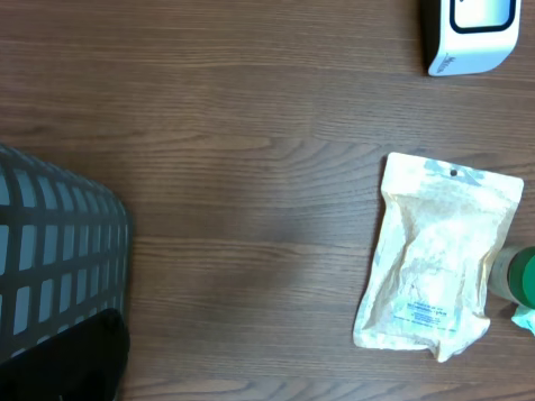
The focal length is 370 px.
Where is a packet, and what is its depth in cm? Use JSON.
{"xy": [451, 201], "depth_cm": 42.0}
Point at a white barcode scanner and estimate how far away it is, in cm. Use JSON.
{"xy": [471, 27], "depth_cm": 38.5}
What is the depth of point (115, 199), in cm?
36.7
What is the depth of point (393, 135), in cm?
44.2
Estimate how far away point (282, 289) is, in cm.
42.6
